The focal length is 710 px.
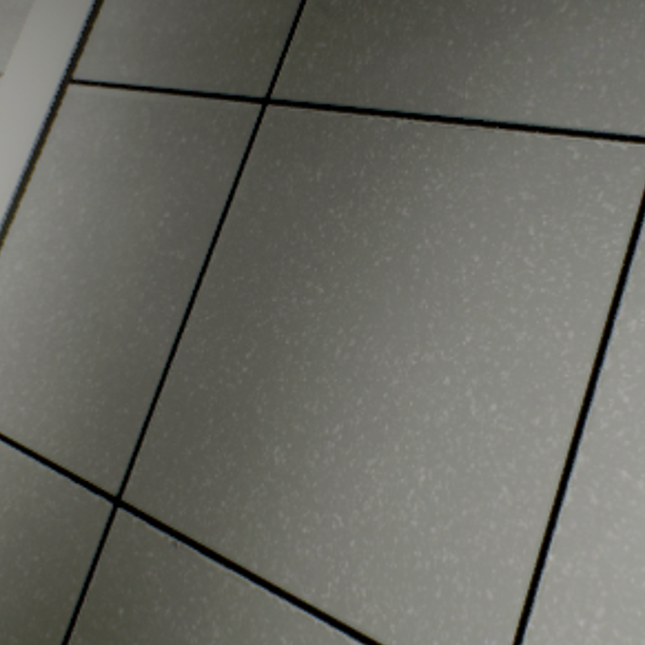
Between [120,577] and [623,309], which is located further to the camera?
[120,577]

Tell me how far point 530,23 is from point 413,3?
295 mm

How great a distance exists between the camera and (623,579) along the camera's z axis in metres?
1.11

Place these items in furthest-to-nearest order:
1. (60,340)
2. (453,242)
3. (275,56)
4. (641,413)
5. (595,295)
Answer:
(60,340) → (275,56) → (453,242) → (595,295) → (641,413)

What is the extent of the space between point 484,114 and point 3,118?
1.55m

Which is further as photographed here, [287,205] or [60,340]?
[60,340]

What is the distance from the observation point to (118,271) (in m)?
1.83

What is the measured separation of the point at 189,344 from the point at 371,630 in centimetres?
73

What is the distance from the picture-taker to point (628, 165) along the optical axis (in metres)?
1.24

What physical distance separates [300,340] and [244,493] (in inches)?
13.1

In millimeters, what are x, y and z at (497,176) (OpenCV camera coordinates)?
(347, -291, 1366)

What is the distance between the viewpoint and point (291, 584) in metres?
1.39

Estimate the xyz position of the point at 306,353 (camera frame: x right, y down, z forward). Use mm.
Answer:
(-29, 60, 1493)

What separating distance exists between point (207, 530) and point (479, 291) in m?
0.75

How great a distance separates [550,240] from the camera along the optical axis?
1283mm

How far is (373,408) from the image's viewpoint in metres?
1.39

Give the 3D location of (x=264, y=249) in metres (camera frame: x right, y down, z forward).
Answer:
(-0.13, -0.17, 1.61)

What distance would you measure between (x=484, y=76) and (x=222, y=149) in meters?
0.67

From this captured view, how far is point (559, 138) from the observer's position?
132 cm

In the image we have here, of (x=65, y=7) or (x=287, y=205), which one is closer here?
(x=287, y=205)

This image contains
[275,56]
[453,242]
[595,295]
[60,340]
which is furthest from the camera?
[60,340]

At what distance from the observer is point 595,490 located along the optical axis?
1.15 meters

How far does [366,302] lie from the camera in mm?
1449
